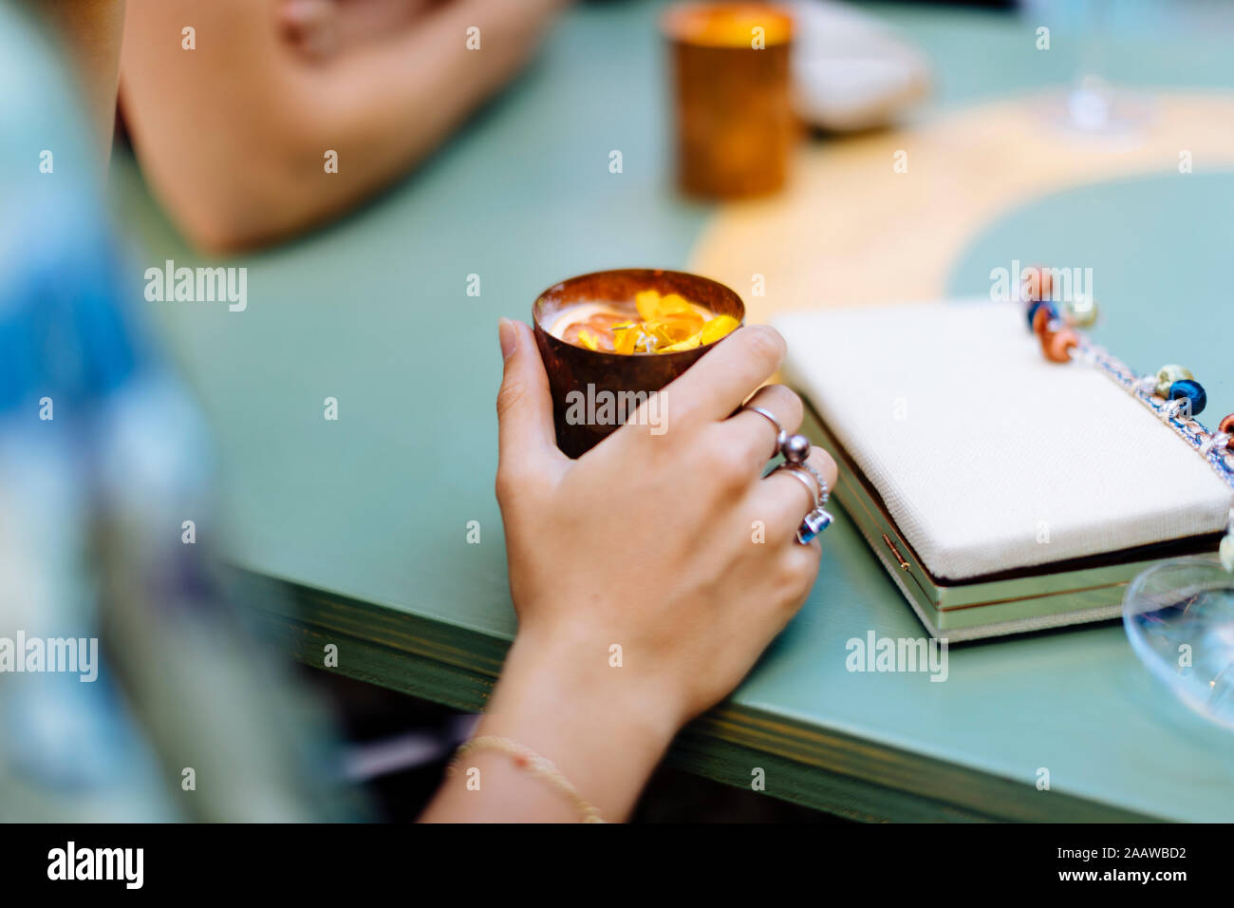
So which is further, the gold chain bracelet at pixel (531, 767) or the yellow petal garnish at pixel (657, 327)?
yellow petal garnish

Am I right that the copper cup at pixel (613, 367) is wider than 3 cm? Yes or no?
Yes.

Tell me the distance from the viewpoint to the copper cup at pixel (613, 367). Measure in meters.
0.514

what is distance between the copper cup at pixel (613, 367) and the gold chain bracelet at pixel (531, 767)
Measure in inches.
5.1

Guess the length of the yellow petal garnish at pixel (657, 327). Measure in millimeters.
54

